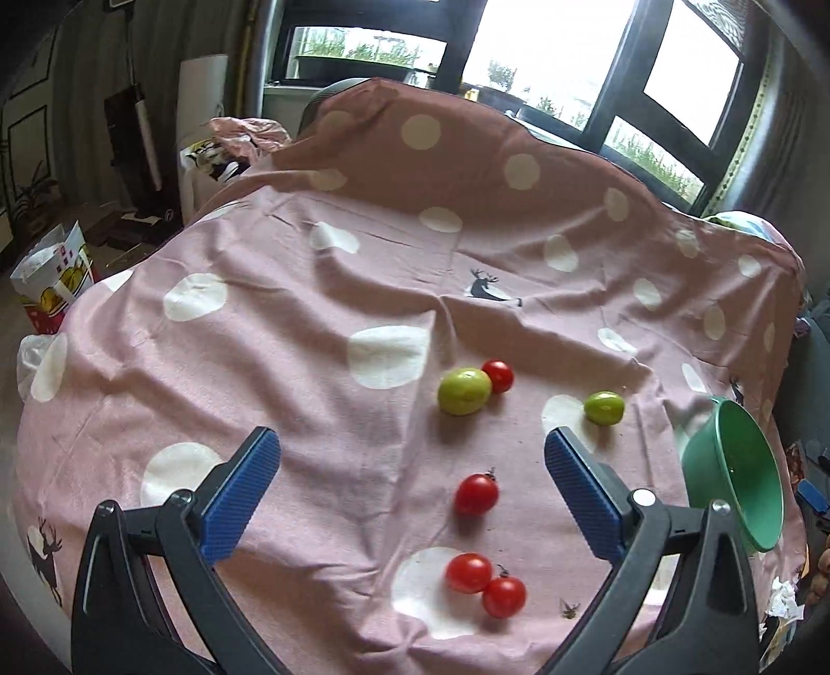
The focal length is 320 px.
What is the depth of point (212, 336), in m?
0.227
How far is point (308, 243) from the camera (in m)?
0.345
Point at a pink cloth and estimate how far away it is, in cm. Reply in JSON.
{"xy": [321, 296], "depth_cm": 29.3}
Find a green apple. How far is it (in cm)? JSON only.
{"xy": [465, 390], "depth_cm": 23.2}
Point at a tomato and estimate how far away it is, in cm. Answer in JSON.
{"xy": [468, 572], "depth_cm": 14.5}
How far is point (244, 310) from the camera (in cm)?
25.6
